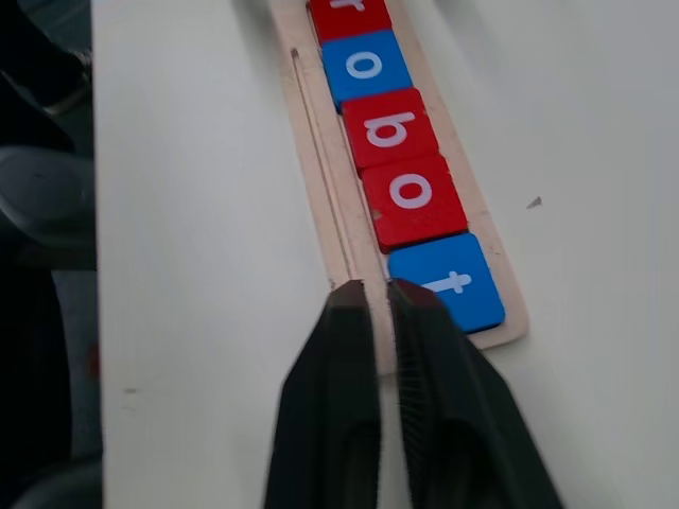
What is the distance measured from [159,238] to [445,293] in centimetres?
9.8

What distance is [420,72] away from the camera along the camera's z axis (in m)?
0.15

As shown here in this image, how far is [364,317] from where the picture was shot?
7.8 centimetres

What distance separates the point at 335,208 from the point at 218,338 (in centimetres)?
5.7

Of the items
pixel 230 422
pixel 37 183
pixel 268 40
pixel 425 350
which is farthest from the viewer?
pixel 37 183

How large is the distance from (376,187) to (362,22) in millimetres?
69

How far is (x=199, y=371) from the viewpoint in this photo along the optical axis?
5.13 inches

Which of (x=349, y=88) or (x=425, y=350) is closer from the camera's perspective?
(x=425, y=350)

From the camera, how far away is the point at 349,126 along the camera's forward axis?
0.14m

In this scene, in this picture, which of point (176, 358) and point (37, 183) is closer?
point (176, 358)

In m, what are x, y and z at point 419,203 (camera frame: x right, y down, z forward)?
(0.027, -0.016, 0.133)

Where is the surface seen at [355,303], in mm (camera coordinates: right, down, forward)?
(4, 10, 84)

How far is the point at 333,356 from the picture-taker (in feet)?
0.23

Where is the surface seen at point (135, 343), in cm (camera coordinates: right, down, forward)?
(-6.4, 2.9, 13.5)

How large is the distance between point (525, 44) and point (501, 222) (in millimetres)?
78

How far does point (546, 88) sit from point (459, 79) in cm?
3.2

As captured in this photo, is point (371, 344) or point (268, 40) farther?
point (268, 40)

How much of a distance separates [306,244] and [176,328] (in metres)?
0.05

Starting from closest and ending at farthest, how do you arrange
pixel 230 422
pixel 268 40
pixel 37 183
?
pixel 230 422 → pixel 268 40 → pixel 37 183

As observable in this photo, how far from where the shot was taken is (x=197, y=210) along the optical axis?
0.15 metres

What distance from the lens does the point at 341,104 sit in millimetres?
147

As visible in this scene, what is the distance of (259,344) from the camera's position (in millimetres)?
132

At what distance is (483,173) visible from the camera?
0.14m
